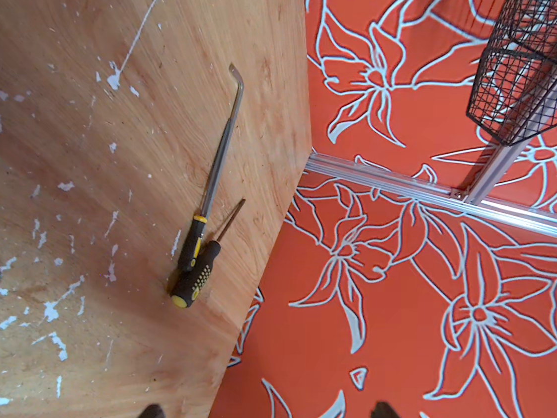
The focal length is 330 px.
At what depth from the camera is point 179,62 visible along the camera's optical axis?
0.297 m

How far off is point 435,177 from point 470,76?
0.902 feet

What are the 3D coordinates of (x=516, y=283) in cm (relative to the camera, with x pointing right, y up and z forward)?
(50.8, -15.0, 73.1)

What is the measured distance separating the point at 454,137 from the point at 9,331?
0.748m

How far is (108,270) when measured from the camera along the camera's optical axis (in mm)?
273

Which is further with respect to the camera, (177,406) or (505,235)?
(505,235)

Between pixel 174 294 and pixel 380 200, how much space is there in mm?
630

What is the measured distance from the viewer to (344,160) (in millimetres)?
887

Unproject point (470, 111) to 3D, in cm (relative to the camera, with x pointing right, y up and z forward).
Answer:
(25.1, 11.9, 45.9)

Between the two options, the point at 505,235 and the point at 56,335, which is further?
the point at 505,235

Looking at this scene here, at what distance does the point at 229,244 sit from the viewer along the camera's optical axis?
0.506m

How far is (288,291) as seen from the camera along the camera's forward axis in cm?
78.7

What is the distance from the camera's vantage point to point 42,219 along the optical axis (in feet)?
0.677

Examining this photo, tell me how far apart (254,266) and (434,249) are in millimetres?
426

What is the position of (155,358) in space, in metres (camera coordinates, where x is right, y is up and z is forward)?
(-0.146, -0.165, 0.380)

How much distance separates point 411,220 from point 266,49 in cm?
54.7

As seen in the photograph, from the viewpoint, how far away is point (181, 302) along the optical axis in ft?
1.198

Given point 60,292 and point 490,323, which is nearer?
point 60,292

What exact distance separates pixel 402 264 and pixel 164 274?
59.1 cm

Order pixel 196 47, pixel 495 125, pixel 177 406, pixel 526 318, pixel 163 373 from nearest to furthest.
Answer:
1. pixel 196 47
2. pixel 163 373
3. pixel 177 406
4. pixel 495 125
5. pixel 526 318

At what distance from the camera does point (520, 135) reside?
0.595 metres

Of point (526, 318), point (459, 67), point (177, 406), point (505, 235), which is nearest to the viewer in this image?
point (177, 406)

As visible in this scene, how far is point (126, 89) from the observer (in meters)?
0.248
